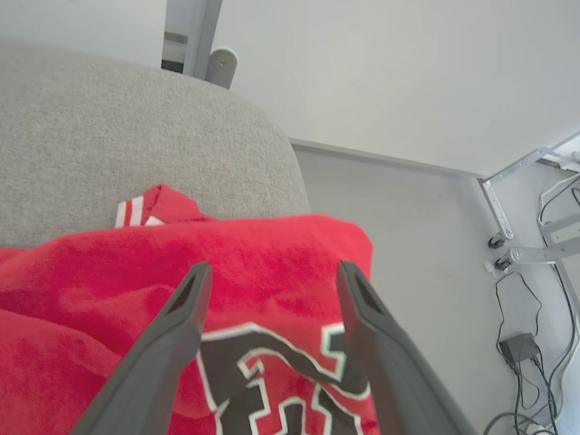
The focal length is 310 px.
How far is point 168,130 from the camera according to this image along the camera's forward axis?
0.30 meters

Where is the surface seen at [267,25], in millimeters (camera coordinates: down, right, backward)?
(-296, -34, -469)

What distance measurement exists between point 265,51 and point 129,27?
213 millimetres

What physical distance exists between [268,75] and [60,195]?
42.8cm

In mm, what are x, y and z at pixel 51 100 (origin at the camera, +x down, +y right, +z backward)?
(-106, -214, -257)

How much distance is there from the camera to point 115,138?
0.27m

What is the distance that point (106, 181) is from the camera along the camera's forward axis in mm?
245

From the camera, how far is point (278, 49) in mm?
511

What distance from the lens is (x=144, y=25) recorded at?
0.38 m

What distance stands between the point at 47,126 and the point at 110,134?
1.95 inches

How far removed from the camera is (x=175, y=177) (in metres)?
0.28

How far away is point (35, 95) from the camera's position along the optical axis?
25.0cm

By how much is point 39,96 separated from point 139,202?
0.458 feet

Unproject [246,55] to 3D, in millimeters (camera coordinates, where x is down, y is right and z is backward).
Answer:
(-268, -72, -503)

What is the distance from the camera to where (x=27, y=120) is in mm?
237

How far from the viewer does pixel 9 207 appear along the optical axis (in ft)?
0.65

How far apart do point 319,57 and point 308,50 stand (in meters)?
0.03
